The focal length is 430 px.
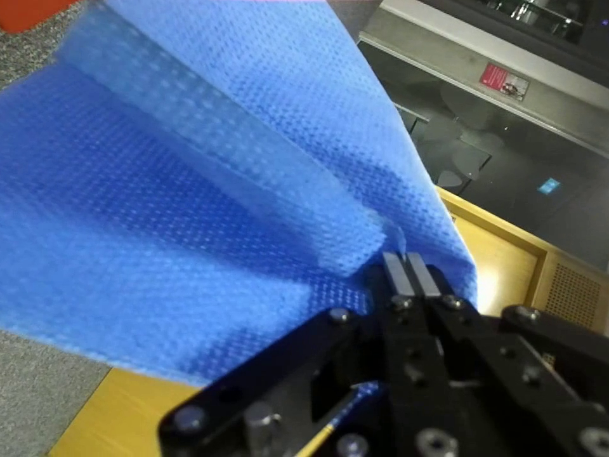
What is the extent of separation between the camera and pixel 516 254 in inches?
134.51

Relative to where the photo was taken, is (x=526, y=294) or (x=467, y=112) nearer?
(x=526, y=294)

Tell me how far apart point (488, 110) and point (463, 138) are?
1.113 ft

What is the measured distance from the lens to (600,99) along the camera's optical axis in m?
4.067

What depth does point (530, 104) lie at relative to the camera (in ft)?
13.175

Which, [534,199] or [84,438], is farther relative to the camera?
[534,199]

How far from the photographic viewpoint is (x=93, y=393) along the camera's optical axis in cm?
264.4

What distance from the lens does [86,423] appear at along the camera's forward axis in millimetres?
2585

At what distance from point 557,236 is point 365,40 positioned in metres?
2.563

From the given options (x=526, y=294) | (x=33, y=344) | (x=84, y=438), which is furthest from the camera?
(x=526, y=294)

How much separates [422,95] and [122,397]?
370.8cm

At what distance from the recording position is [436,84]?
4177 millimetres

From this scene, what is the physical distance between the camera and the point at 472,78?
4081 mm

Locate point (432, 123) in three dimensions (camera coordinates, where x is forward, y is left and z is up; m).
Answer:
(4.231, -1.263, 1.032)

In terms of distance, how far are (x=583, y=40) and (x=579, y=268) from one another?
253.5 centimetres

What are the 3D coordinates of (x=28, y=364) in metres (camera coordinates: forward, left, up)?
(1.907, 1.187, -0.584)

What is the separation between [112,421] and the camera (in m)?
2.599
